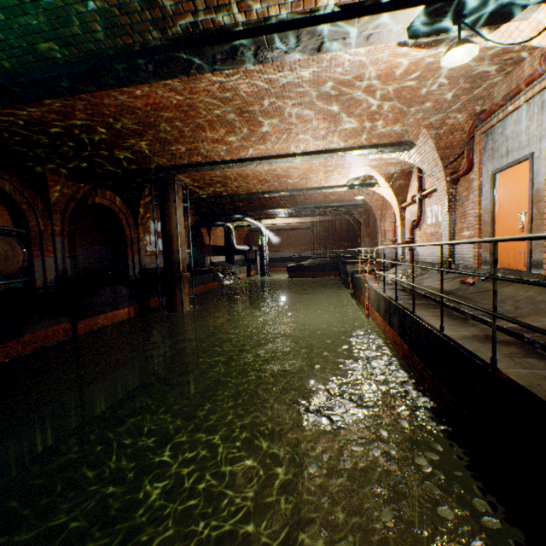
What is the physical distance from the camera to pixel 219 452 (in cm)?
918

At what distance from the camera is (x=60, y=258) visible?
10.8 metres

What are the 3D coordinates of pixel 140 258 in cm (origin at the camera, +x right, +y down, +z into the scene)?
(-758, -80, 1559)

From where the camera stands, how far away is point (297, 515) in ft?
22.0

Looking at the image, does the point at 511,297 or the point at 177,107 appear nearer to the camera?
the point at 511,297

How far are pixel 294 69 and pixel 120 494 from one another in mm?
11152

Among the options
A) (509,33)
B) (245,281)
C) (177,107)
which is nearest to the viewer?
(509,33)

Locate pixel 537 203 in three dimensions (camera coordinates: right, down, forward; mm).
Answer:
(4764, -1251, 4910)

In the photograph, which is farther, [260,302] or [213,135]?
[260,302]

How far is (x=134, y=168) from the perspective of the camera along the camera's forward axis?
9633 millimetres

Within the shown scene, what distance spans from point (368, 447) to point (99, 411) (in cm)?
929

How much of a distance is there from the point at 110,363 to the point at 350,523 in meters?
9.32

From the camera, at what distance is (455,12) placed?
356cm

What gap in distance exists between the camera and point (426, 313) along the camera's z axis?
5.18 metres

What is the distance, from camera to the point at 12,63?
4379 mm

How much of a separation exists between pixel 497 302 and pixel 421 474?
3.49 meters

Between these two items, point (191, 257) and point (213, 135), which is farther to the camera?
point (191, 257)

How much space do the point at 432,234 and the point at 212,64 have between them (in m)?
8.87

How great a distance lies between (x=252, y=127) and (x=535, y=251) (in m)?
6.91

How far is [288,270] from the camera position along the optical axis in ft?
87.8

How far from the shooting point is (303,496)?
7102 millimetres

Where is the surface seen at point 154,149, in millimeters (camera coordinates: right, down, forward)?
(-3692, -3852, 8531)

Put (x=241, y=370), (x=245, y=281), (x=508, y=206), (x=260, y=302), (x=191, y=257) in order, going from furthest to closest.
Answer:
(x=260, y=302) > (x=245, y=281) > (x=241, y=370) > (x=191, y=257) > (x=508, y=206)
